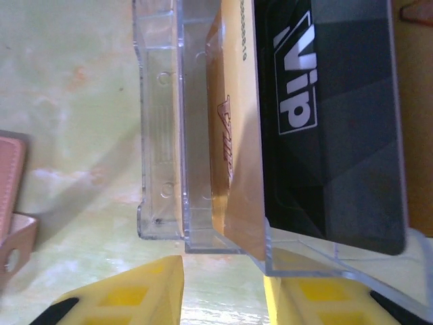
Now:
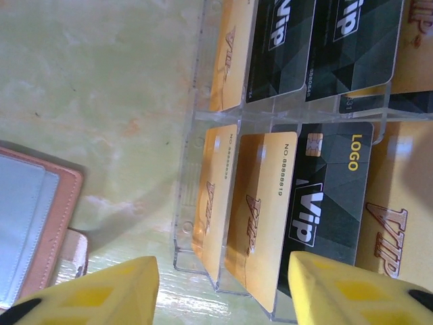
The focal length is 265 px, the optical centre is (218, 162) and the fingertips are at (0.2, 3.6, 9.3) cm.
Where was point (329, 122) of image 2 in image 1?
out of view
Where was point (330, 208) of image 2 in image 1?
[329, 40]
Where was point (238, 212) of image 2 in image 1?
[214, 137]
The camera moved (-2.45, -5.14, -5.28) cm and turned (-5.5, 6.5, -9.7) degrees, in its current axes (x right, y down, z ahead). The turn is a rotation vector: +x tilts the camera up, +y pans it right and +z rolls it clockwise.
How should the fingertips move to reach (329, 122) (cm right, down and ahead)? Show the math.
In image 1: out of view, so can't triangulate
Depth ≈ 12.1 cm
Right of the camera = (x - centre x) · depth / focal length = (329 - 218) · 12.1 / 265 = 5.1 cm
Down from the camera = (y - centre y) · depth / focal length = (122 - 162) · 12.1 / 265 = -1.8 cm
Offset = (right, down, depth) - fingertips = (5.1, -1.8, 12.1) - (0.2, 3.6, 9.3) = (4.9, -5.4, 2.8) cm
If I closed now, would that point be between the fingertips? no
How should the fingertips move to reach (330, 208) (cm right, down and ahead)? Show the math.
In image 1: (329, 40)
Lens distortion: small
With the camera's turn undone = (329, 40) rotated by (5.5, -6.5, 9.7) degrees = (320, 33)
Shift in y = 33 - 208 = -175 px
Pixels from centre = 33 - 162 = -129 px
Depth = (focal length · move down - pixels from centre · move ahead) / shift = (265 · (-5.14) - (-129) · (-5.28)) / (-175) = (-1362.1 - 681.12) / (-175) = -2043.22 / (-175) = 11.7 cm
Right of the camera = (x - centre x) · depth / focal length = (330 - 218) · 11.7 / 265 = 4.9 cm
Down from the camera = (y - centre y) · depth / focal length = (208 - 162) · 11.7 / 265 = 2.0 cm
Offset = (right, down, depth) - fingertips = (4.9, 2.0, 11.7) - (0.2, 3.6, 9.3) = (4.7, -1.6, 2.4) cm
If I closed now, would that point be between the fingertips? no
